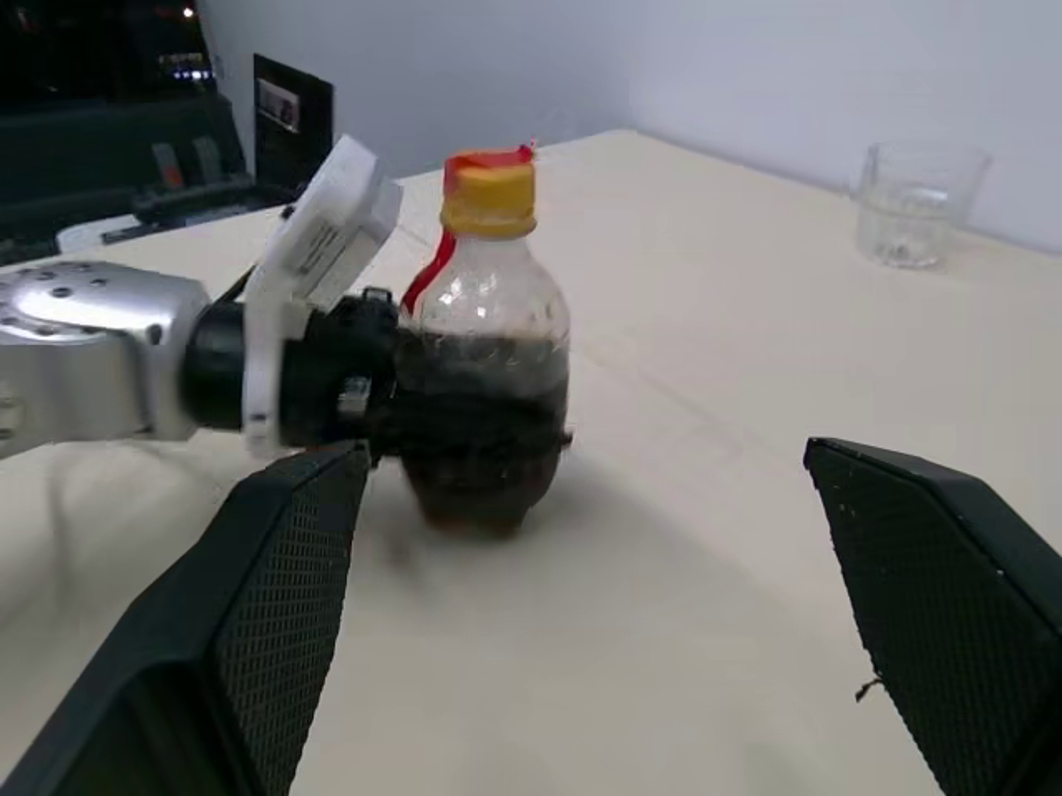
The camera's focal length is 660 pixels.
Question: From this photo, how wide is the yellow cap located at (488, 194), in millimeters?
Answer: That'd be about 32 millimeters.

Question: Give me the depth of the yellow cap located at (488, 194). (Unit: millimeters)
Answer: I'd say 226 millimeters.

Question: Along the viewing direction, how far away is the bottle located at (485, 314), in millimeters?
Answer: Somewhere near 242 millimeters.

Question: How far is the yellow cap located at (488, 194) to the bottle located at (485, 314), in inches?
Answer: They're about 1.7 inches apart.

